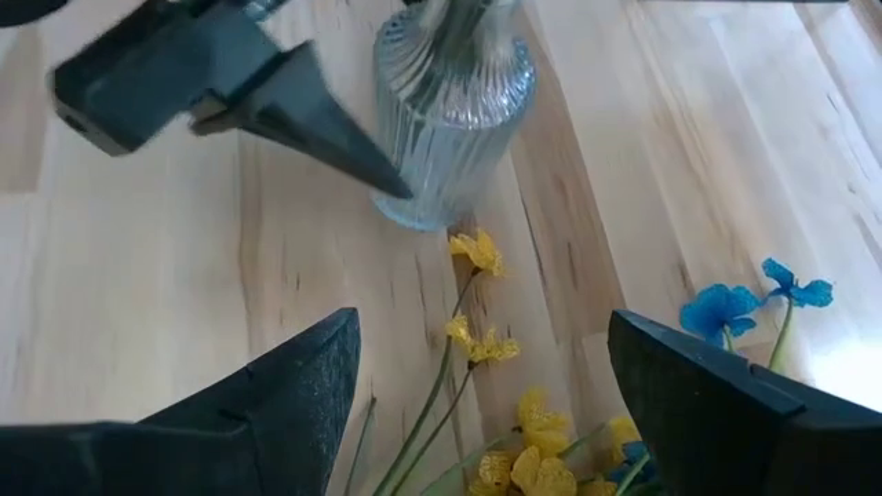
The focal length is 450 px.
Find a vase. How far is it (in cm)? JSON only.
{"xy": [455, 68], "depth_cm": 14.3}
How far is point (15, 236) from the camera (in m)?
0.191
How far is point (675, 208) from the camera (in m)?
0.262
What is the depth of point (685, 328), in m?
0.235
